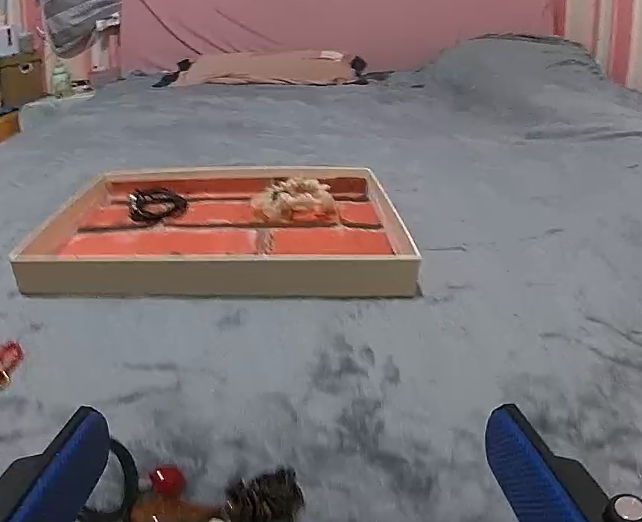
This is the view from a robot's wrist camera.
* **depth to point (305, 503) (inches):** 7.6
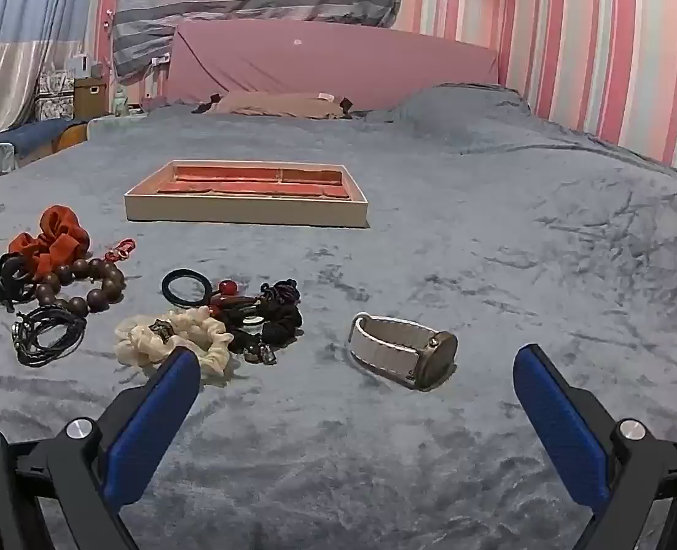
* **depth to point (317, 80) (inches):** 76.8
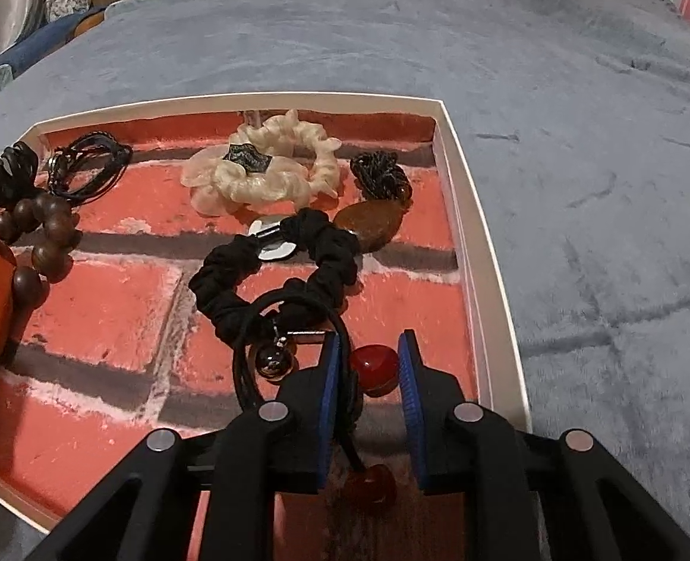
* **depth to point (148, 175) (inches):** 8.1
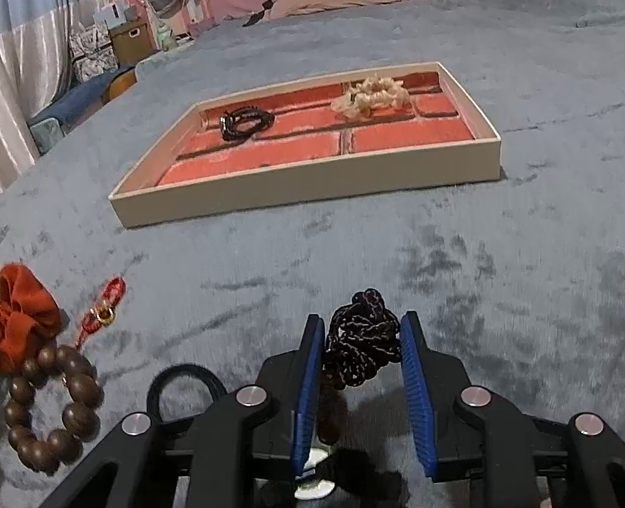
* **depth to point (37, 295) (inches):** 9.0
